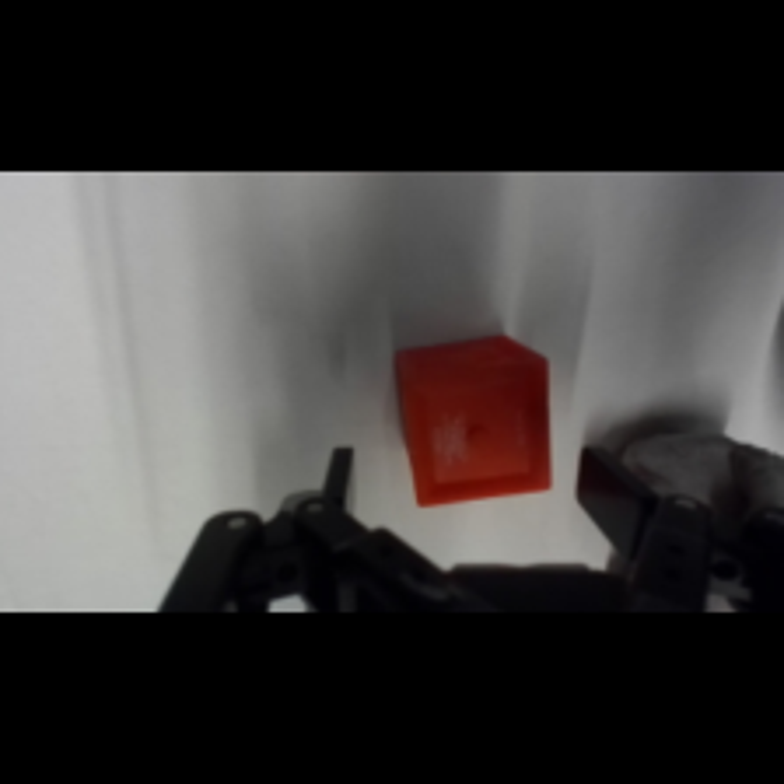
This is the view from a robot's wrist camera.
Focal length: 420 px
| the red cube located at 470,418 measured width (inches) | 2 |
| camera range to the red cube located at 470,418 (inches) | 6 |
